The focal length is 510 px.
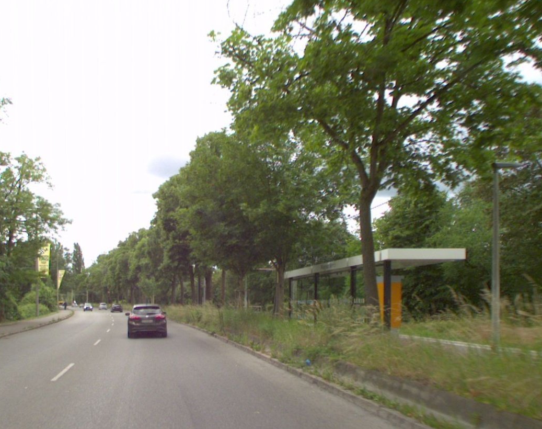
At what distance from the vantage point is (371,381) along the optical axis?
8.19 metres

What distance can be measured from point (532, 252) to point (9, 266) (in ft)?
95.0

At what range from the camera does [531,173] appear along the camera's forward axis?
2787cm

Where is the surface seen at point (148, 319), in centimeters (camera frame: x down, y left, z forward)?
(432, 524, 2062)

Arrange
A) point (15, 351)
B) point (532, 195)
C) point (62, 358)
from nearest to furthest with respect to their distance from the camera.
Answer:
point (62, 358)
point (15, 351)
point (532, 195)

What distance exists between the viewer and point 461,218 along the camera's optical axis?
1475 inches

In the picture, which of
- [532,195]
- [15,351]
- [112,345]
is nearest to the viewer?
[15,351]

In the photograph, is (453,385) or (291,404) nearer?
(453,385)

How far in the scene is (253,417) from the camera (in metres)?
6.46

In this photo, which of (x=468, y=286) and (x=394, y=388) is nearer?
(x=394, y=388)

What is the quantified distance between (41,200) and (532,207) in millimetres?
30477

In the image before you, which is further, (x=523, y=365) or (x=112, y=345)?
(x=112, y=345)

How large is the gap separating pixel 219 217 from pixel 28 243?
25.6 meters

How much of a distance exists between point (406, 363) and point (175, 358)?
728cm

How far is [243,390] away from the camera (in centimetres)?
853

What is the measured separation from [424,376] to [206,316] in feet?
70.6

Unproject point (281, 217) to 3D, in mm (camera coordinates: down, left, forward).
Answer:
(179, -221, 19412)

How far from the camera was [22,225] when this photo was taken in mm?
33164

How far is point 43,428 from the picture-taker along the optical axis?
215 inches

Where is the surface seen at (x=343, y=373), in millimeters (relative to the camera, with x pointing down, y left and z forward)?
(2799, -1237, 9237)

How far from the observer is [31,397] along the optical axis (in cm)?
723

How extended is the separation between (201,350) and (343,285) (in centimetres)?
4097

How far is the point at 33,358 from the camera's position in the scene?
12.9 m
